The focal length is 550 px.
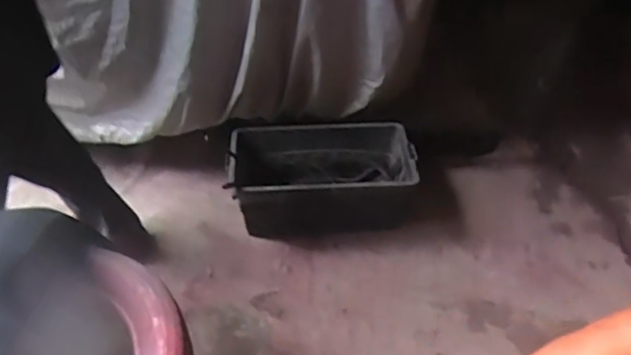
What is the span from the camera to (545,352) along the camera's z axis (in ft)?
1.27

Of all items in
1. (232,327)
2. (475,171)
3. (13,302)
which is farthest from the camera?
(475,171)

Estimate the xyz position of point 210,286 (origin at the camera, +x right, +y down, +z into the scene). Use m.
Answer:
(-0.305, 0.314, 1.607)

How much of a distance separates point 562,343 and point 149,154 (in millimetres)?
1746

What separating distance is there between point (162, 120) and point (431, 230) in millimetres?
923

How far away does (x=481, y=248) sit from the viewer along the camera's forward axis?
1.65m

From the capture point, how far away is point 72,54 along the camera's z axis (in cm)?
158.7

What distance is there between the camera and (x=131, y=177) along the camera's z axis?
2.06 m

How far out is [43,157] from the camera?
1411 millimetres

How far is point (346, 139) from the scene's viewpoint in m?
1.83

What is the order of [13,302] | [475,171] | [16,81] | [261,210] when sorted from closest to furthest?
1. [13,302]
2. [16,81]
3. [261,210]
4. [475,171]

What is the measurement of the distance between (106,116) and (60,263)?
0.89 meters

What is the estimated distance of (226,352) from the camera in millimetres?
1449

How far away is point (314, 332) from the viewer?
4.931 feet

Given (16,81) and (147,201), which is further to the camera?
(147,201)

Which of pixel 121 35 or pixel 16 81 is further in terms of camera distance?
pixel 121 35

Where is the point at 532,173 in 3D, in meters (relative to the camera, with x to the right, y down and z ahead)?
(0.739, -0.015, 1.893)

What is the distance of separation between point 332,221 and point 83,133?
2.828ft

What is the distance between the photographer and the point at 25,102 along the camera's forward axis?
1339 mm

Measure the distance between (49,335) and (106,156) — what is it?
1.19 metres

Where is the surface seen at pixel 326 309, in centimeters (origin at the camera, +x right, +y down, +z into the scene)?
(3.0, 36.7, 154.6)

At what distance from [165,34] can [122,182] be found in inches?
27.03

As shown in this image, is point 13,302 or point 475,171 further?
point 475,171
